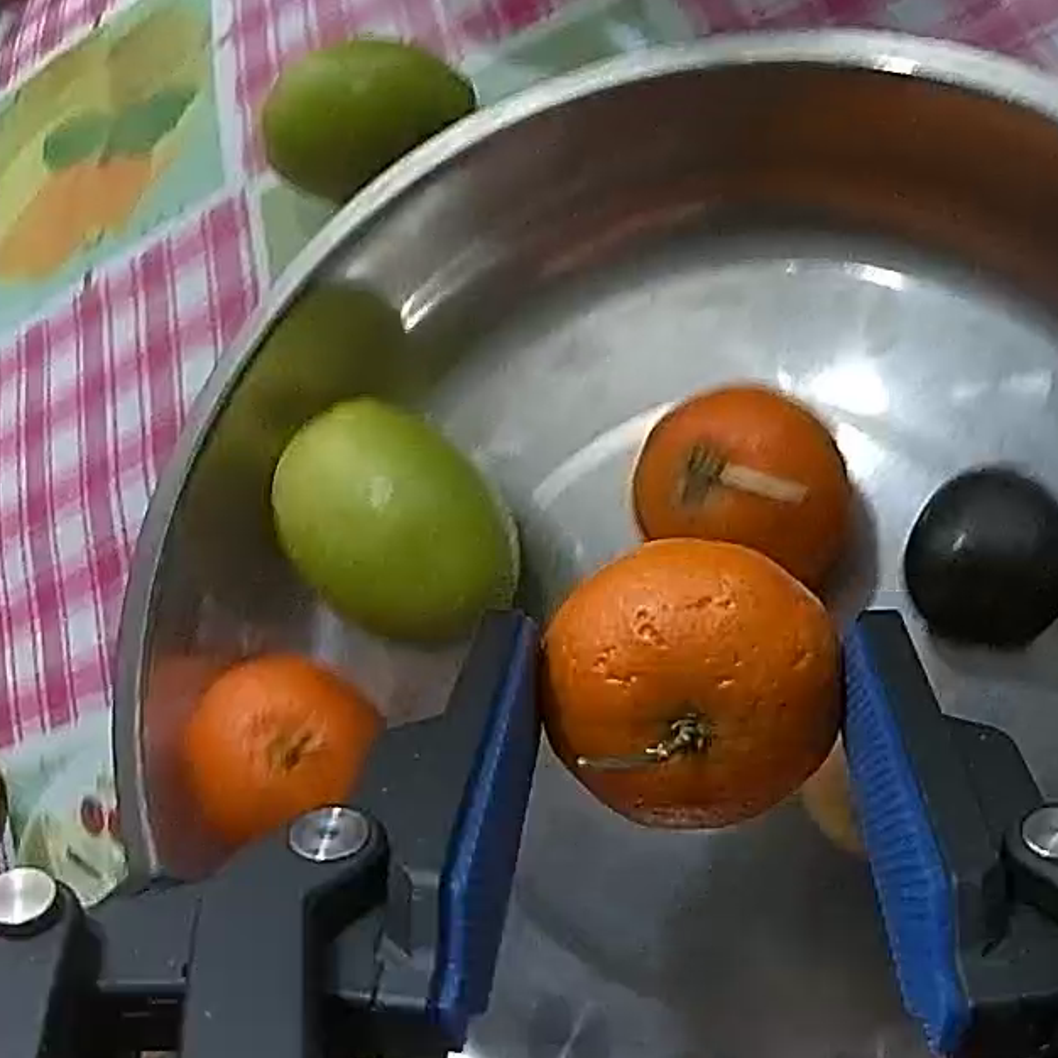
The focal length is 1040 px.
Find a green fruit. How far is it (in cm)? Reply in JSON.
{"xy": [389, 521], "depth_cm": 17.4}
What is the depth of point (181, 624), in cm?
19.0
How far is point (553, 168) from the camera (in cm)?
20.4
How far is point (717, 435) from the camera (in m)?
0.17
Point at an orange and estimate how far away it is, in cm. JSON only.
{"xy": [688, 665], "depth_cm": 11.4}
